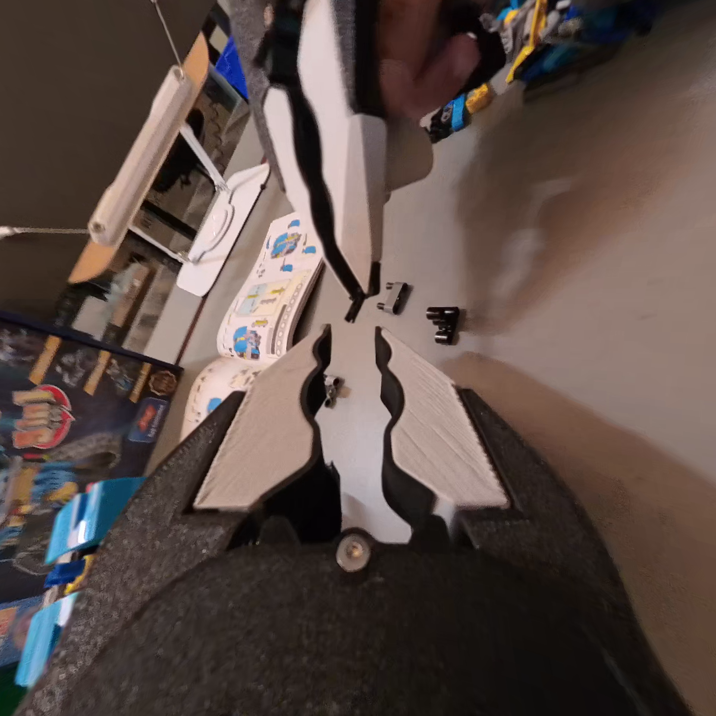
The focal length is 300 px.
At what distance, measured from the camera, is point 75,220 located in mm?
325

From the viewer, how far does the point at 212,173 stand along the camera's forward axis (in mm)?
472

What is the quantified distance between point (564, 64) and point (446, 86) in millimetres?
104

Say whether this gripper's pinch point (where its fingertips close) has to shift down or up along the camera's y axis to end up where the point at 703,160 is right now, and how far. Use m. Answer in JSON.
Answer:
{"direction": "up", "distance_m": 0.072}

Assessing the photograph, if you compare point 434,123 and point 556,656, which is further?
point 434,123

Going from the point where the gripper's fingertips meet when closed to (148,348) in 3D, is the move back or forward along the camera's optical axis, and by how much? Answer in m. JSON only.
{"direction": "forward", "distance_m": 0.371}

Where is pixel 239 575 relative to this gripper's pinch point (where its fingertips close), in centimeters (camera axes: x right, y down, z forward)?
(-1.9, 5.0, -10.4)

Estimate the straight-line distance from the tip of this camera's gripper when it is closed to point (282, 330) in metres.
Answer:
0.131

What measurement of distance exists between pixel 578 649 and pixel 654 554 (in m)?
0.099

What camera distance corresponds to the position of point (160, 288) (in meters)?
3.059

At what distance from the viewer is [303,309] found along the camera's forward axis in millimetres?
280

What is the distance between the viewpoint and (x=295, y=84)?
5.52 inches

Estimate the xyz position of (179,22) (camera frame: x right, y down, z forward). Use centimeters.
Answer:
(-19.8, -37.3, 33.4)

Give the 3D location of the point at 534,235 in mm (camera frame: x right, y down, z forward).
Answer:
(99, -69, 168)

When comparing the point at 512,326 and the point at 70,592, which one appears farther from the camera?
the point at 512,326

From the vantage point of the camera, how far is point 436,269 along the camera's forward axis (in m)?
0.201

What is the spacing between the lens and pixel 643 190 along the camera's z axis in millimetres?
142

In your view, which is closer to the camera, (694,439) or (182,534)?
(182,534)

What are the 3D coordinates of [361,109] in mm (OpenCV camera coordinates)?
(1, -85, 102)

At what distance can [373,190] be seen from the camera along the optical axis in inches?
4.56

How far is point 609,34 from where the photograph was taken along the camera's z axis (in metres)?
0.176

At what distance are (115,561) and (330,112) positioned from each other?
0.142 m

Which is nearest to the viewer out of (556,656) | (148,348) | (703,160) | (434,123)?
(556,656)

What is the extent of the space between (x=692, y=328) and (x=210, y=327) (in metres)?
0.428

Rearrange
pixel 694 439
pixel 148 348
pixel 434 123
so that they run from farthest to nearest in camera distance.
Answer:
pixel 148 348, pixel 434 123, pixel 694 439

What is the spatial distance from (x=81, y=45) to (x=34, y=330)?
0.294 m

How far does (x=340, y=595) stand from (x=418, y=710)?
0.051ft
